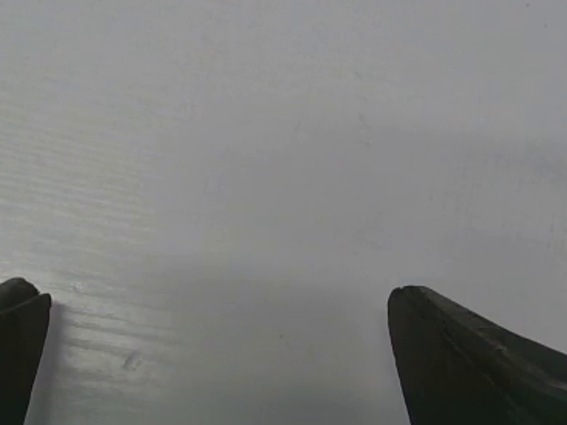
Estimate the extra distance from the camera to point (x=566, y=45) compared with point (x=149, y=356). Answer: The extra depth of point (x=566, y=45) over point (x=149, y=356) is 61 mm.
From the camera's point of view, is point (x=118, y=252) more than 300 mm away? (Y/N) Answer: N
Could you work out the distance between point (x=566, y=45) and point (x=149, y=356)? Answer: Measured point to point, point (x=566, y=45) and point (x=149, y=356) are 175 mm apart.
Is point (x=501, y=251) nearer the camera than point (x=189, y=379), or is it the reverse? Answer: In this photo, of point (x=501, y=251) and point (x=189, y=379), the one closer to the camera is point (x=189, y=379).
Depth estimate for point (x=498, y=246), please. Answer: From the viewpoint of this photo, point (x=498, y=246) is 189 mm away.
